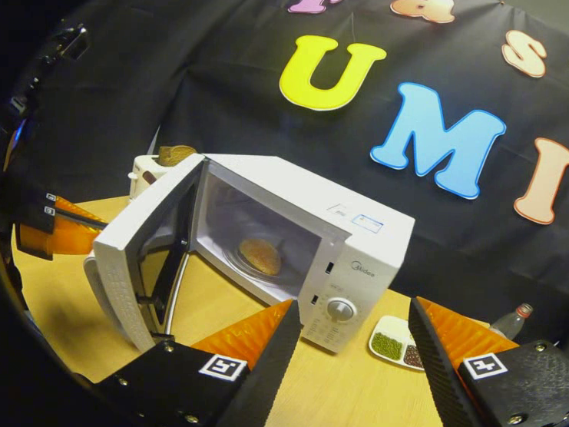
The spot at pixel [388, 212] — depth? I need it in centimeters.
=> Looks like 48 centimeters.
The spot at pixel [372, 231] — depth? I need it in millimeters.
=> Maybe 341 millimeters.
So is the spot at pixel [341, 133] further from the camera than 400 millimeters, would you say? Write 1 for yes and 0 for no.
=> 1
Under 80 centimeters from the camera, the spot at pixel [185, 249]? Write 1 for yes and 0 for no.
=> 1
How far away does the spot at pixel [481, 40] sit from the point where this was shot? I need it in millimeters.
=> About 382 millimeters from the camera.
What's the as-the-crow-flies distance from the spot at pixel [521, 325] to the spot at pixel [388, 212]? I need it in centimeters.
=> About 39 centimeters.
